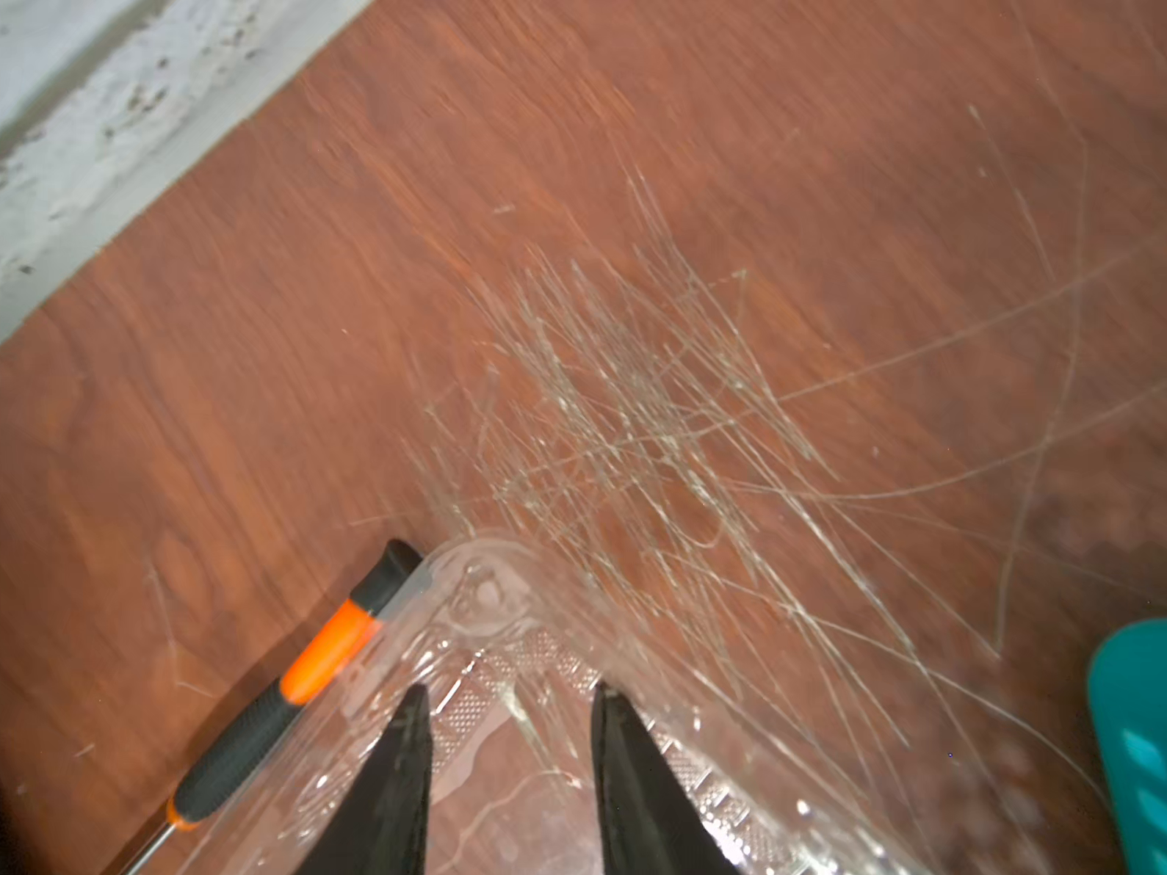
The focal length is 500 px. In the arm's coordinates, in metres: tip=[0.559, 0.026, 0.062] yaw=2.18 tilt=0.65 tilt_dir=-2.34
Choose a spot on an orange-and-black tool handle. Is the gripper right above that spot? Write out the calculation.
Orange-and-black tool handle: pixel (225, 765)
Spot straight below the gripper: (549, 658)
Error right in the picture ≈ -0.095 m
Error up in the picture ≈ -0.031 m
Picture right, in the arm's axes = (cos(yaw), sin(yaw)) = (cos(2.18), sin(2.18)) = (-0.572, 0.820)
Picture up, in the arm's axes = (-sin(yaw), cos(yaw)) = (-0.820, -0.572)
Move = error right × picture right + error up × picture up = -0.095 × (-0.572, 0.820) + (-0.031) × (-0.820, -0.572) = (0.080, -0.060) m
New position = tip + move = (0.559, 0.026) + (0.080, -0.060) = (0.639, -0.034) m
Length of the move = √(0.080² + (-0.060)²) = 0.100 m
Lined up (within 0.02 m)? 0.100 ≥ 0.02, so no
